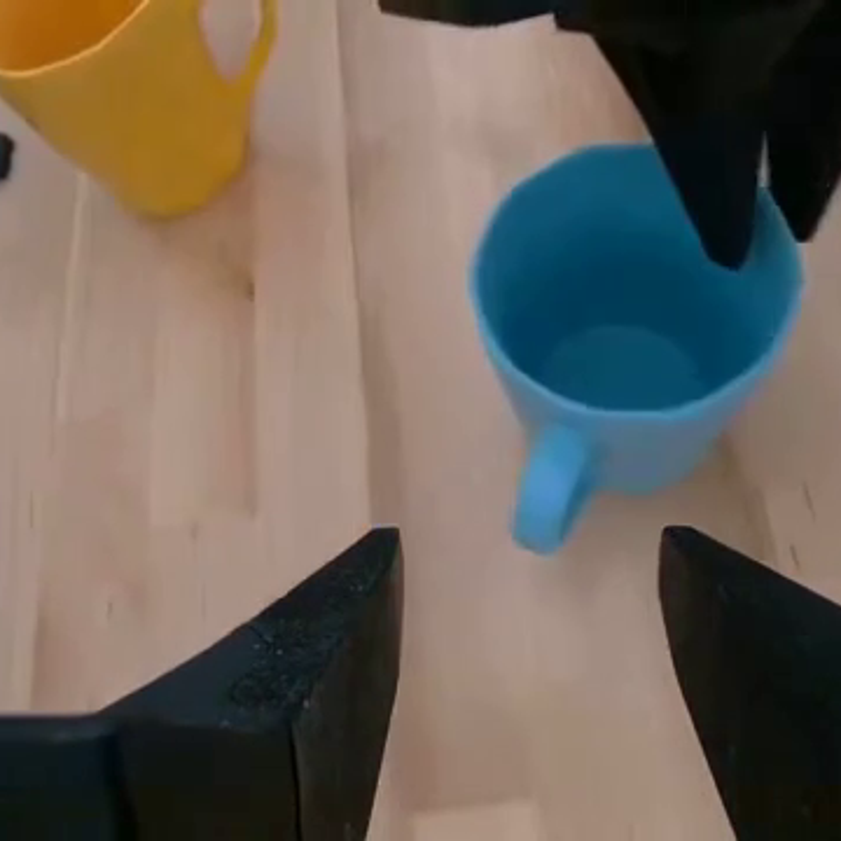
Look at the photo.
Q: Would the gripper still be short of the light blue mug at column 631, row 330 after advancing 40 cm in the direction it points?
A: nope
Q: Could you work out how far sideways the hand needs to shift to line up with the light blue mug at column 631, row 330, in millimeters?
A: 53 mm right
